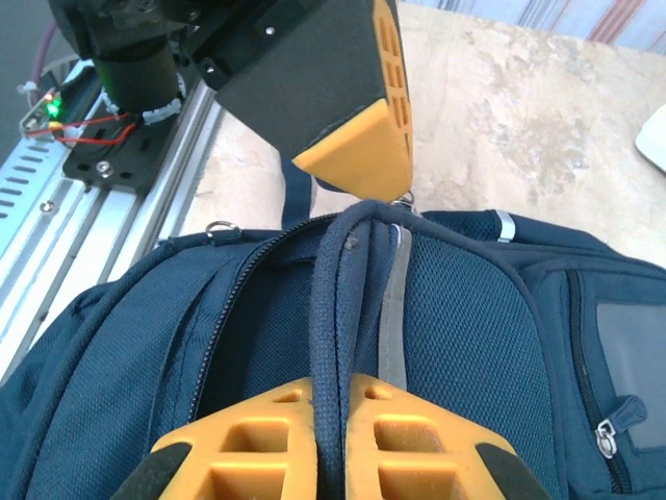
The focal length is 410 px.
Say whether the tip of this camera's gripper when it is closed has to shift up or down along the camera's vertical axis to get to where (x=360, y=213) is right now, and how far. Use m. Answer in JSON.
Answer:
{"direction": "up", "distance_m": 0.042}

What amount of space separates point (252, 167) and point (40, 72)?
0.225 m

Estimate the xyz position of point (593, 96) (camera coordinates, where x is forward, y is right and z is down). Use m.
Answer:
(0.469, 0.304, -0.174)

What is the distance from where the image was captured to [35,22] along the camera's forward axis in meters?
0.425

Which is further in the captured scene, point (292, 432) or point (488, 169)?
point (488, 169)

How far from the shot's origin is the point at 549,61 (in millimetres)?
490

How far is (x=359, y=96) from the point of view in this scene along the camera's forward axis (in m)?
0.121

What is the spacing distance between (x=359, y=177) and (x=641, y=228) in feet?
1.222

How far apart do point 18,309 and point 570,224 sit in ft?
1.472

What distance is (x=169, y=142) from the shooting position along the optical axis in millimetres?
355

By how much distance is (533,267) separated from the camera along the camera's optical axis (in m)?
0.238

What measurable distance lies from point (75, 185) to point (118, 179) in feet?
0.121

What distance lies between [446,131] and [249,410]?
1.286ft

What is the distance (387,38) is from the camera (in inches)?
4.72

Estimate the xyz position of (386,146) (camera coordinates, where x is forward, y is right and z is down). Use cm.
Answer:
(12.9, 1.8, -3.2)

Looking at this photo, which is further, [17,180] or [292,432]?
[17,180]

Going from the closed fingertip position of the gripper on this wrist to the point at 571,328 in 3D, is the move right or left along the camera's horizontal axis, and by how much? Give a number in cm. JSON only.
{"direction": "right", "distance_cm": 13.2}

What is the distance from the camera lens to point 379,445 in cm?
7.2

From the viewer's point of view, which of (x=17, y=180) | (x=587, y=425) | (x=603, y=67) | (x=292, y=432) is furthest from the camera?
(x=603, y=67)

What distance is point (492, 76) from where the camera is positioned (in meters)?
0.464

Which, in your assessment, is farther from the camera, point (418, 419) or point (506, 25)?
point (506, 25)

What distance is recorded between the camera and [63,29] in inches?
10.70

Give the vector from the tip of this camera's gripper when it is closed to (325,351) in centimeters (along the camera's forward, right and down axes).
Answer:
(-2.0, -0.2, -1.5)

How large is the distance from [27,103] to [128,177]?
0.449ft

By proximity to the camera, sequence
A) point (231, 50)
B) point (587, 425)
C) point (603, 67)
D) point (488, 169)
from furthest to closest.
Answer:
point (603, 67)
point (488, 169)
point (587, 425)
point (231, 50)

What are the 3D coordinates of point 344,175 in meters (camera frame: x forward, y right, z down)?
(0.137, 0.005, -0.024)

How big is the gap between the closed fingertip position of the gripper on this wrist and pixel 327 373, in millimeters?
25
